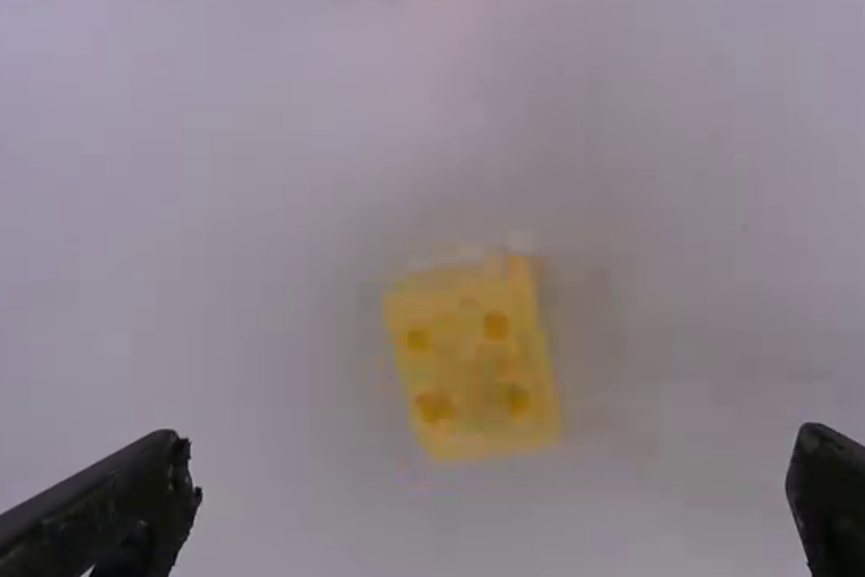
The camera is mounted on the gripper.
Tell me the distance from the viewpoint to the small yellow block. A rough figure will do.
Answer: 130 mm
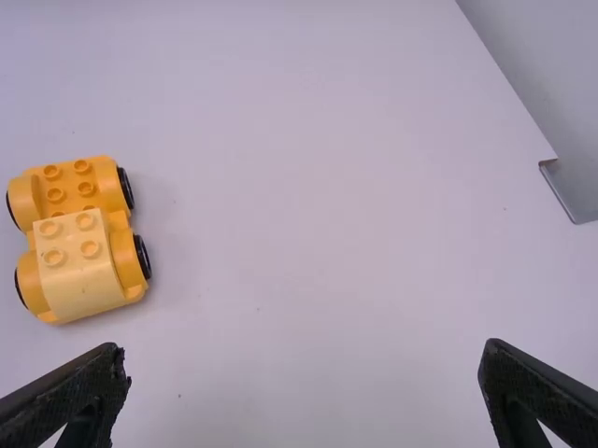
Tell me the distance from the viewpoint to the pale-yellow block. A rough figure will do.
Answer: 177 mm
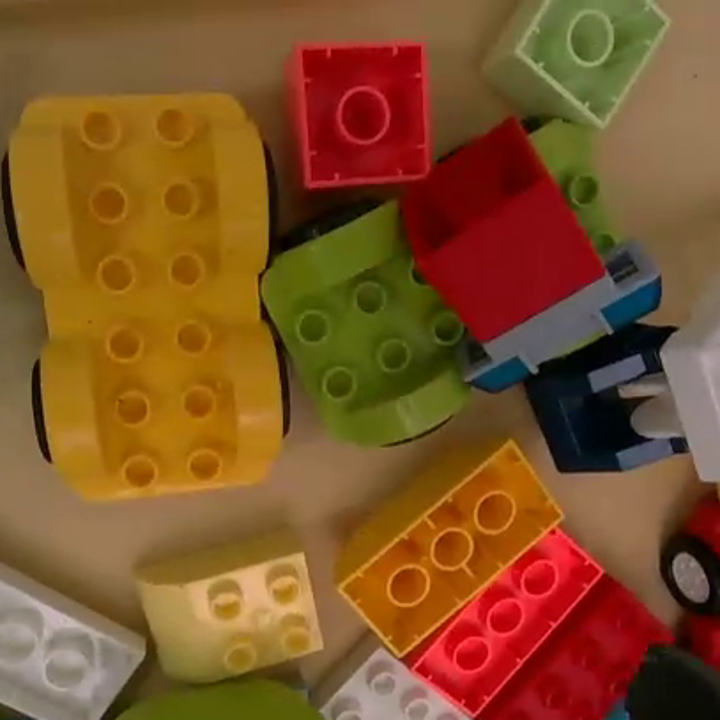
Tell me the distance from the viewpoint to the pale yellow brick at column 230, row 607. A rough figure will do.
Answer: 194 mm
